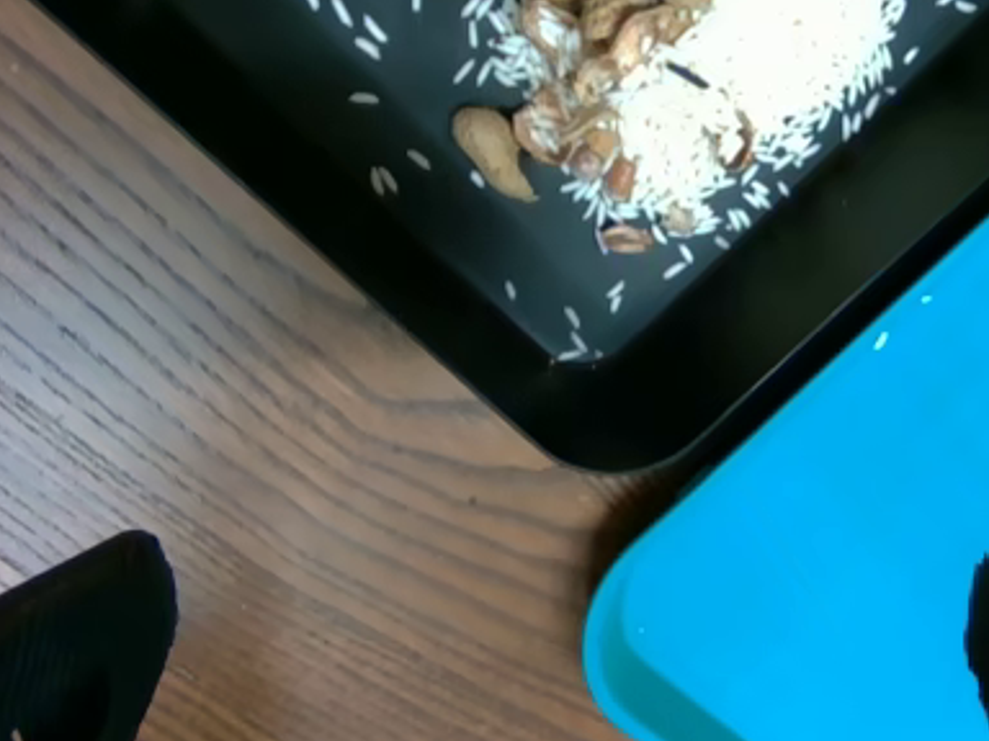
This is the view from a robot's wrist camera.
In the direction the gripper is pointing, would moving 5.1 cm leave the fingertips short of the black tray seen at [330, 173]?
yes

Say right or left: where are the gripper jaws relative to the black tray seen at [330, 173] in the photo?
right

